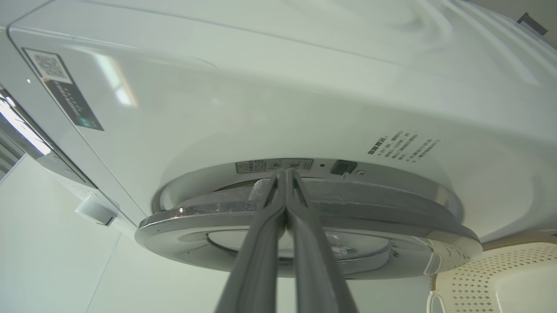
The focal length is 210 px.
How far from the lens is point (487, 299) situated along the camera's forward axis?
381 mm

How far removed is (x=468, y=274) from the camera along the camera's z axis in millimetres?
384

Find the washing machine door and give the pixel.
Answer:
(391,225)

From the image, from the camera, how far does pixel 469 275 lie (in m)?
0.38

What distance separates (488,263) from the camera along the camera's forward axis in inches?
13.29

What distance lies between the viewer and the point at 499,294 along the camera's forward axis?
0.38 m
